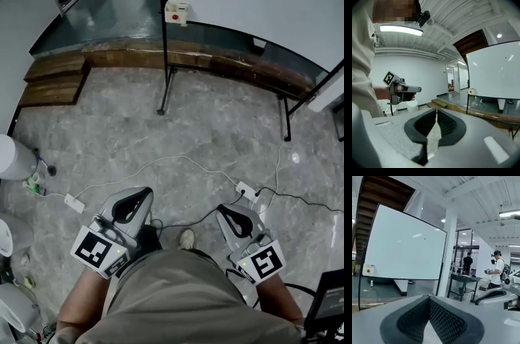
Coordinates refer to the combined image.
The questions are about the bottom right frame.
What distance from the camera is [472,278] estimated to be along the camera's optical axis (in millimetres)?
2346

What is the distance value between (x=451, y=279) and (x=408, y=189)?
2.720m

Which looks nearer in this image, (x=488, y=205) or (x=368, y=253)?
(x=368, y=253)

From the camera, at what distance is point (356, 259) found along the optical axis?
2.561m

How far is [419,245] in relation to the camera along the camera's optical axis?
1203 mm

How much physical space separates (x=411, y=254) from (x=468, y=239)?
4944mm

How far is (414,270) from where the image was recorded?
1197mm

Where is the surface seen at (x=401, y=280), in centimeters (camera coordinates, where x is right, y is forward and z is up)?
(-75.8, 176.5, -46.3)

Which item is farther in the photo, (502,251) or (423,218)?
(502,251)

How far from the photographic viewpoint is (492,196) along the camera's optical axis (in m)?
1.599

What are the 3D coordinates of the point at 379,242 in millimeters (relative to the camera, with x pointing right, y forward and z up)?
(-648, 852, 195)

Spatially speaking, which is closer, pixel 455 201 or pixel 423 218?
pixel 455 201

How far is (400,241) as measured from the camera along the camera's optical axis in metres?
1.010

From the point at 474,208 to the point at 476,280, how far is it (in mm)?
2188

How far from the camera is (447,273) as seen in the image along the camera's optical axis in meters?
2.108

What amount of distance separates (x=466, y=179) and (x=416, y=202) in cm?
127.4

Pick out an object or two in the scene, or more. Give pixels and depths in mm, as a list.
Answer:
- eraser [368, 270]: 712 mm

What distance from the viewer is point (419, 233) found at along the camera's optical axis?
118.6cm
